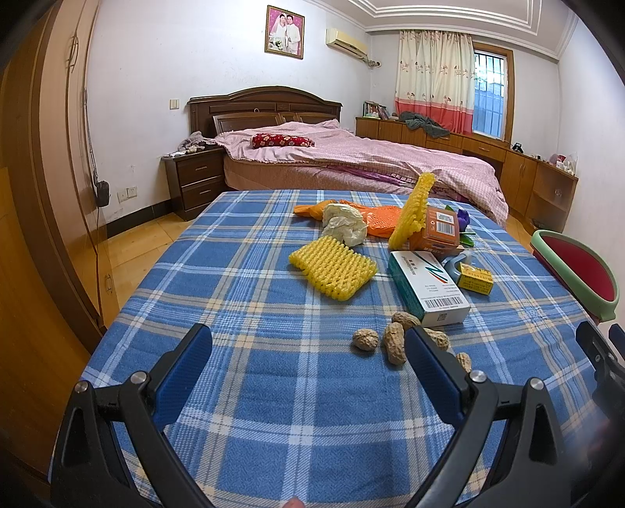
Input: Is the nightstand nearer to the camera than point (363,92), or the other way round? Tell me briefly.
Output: The nightstand.
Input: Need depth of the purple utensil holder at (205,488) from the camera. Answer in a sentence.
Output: I can't see the purple utensil holder here.
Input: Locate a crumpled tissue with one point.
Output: (346,225)
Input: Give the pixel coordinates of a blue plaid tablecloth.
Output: (242,297)
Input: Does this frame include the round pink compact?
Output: Nope.
